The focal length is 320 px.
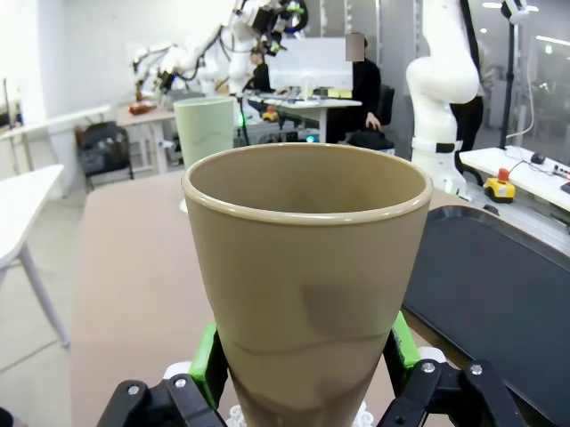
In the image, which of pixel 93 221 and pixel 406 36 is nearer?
pixel 93 221

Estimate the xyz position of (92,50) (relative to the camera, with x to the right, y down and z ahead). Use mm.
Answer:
(-2826, -2494, 3738)

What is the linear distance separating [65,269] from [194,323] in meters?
2.022

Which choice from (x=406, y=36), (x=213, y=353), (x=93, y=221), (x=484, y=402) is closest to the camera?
(x=484, y=402)

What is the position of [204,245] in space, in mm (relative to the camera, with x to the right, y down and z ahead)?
(-20, 7, 82)

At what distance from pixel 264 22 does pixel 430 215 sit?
0.558m

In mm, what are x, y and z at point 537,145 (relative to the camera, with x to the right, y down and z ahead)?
(2064, -602, 2023)

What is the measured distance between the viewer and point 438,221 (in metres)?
0.431

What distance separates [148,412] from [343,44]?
224.9 centimetres

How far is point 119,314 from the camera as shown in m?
0.276

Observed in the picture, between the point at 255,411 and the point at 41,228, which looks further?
the point at 41,228

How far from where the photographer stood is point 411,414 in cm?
7.4

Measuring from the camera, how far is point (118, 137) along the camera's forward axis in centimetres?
249.1

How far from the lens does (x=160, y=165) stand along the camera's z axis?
5.991 feet

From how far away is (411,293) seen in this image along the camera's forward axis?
0.970 ft

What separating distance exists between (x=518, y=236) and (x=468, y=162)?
73.4 cm

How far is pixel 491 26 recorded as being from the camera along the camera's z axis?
2130mm

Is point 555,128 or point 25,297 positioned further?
point 555,128

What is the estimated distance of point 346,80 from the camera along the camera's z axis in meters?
2.011

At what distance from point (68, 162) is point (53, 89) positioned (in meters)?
0.932

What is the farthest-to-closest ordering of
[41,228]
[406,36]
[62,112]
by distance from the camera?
1. [62,112]
2. [406,36]
3. [41,228]

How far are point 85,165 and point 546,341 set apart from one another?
298.2 centimetres

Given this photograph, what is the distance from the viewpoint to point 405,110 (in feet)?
10.932
